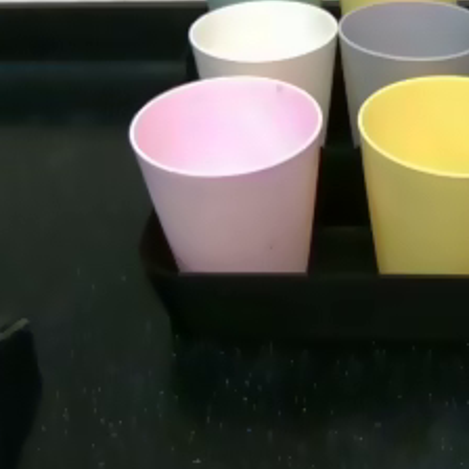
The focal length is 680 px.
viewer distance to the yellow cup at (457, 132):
30cm
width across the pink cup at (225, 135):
7cm
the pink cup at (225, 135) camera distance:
30cm
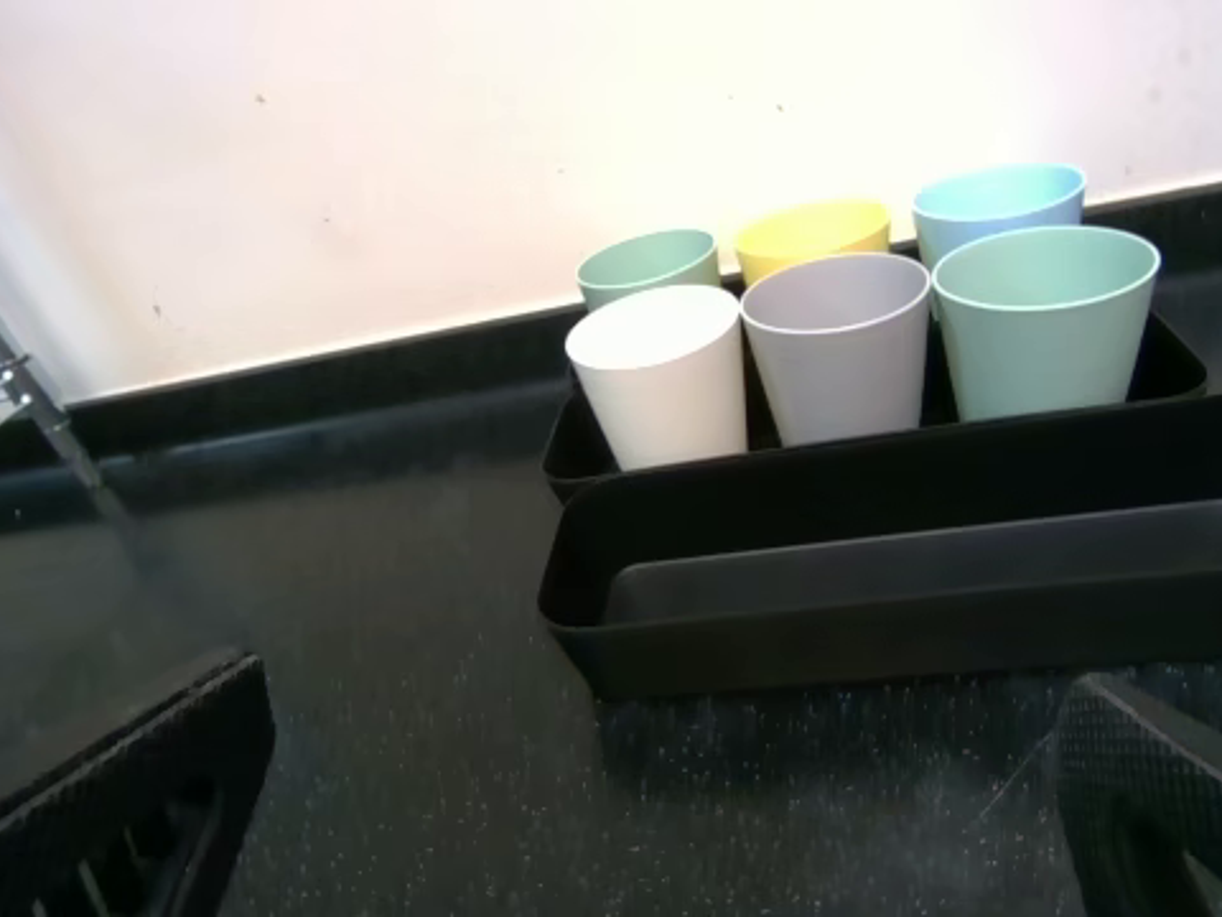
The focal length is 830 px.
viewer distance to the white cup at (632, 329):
39cm
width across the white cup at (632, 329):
7cm
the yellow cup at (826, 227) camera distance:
47cm
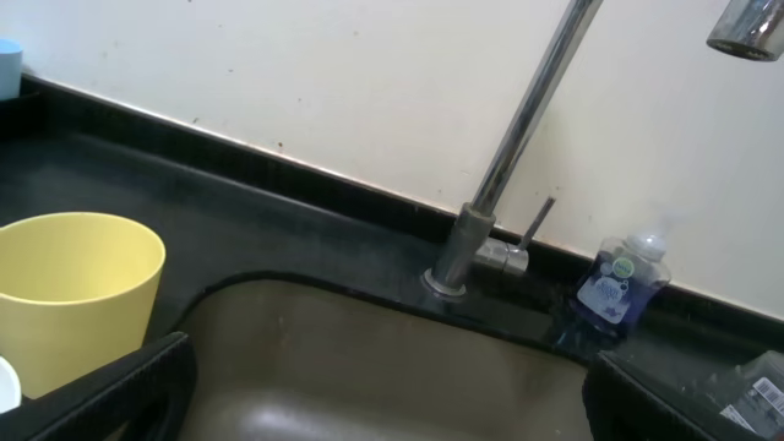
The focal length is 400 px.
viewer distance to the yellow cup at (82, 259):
24cm
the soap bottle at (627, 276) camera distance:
44cm
